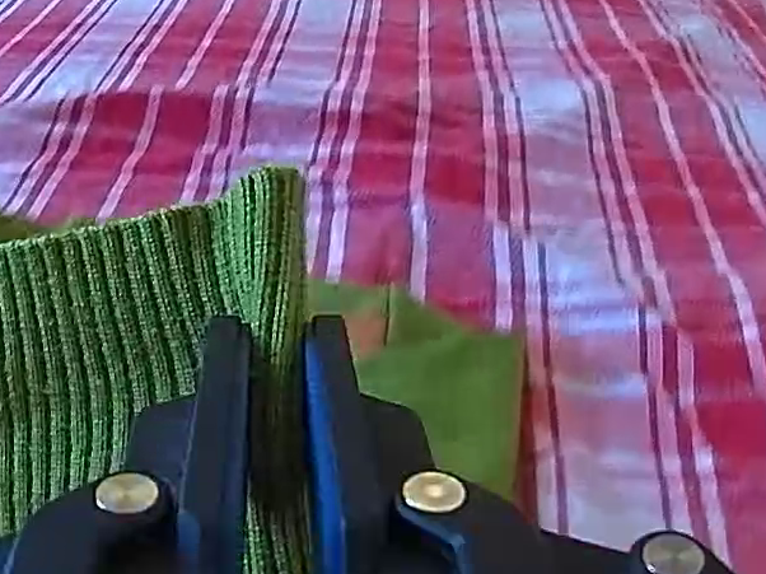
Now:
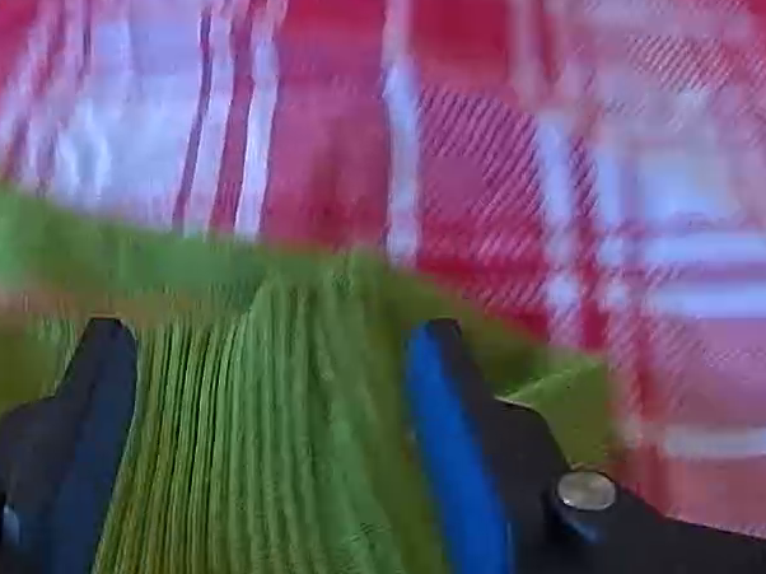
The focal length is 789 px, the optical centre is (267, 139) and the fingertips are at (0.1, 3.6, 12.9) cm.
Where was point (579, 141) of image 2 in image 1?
[519, 241]
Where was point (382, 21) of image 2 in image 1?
[409, 174]
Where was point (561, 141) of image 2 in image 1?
[508, 240]
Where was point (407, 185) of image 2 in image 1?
[421, 261]
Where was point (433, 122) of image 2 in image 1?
[436, 230]
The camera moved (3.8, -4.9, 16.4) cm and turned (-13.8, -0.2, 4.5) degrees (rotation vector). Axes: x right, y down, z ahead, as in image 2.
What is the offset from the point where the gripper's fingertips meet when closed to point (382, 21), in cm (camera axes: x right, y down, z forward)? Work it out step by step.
In image 1: (409, 174)
Lens distortion: too large to triangulate
Depth by eye ~ 25.0 cm
Right of the camera = (x - centre x) * depth / focal length = (382 - 267) * 25.0 / 789 = 3.6 cm
Down from the camera = (y - centre y) * depth / focal length = (21 - 139) * 25.0 / 789 = -3.7 cm
Offset = (right, down, depth) - fingertips = (3.6, -3.7, 25.0) - (0.1, 3.6, 12.9) = (3.5, -7.3, 12.1) cm
Would the fingertips close on that exact spot? no
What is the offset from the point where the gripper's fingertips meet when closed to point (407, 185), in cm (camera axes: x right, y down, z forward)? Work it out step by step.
In image 1: (421, 261)
Lens distortion: small
With the camera's turn undone = (421, 261) rotated by (13.8, 0.2, -4.5) degrees = (424, 58)
Shift in y = 58 - 185 = -127 px
Pixels from centre = 58 - 139 = -81 px
Depth = (focal length * move down - pixels from centre * move ahead) / shift = (789 * (-4.9) - (-81) * 16.4) / (-127) = (-3866.1 - (-1328.4)) / (-127) = -2537.7 / (-127) = 20.0 cm
Right of the camera = (x - centre x) * depth / focal length = (407 - 267) * 20.0 / 789 = 3.5 cm
Down from the camera = (y - centre y) * depth / focal length = (185 - 139) * 20.0 / 789 = 1.2 cm
Offset = (right, down, depth) - fingertips = (3.5, 1.2, 20.0) - (0.1, 3.6, 12.9) = (3.4, -2.4, 7.1) cm
Would the fingertips close on that exact spot? no
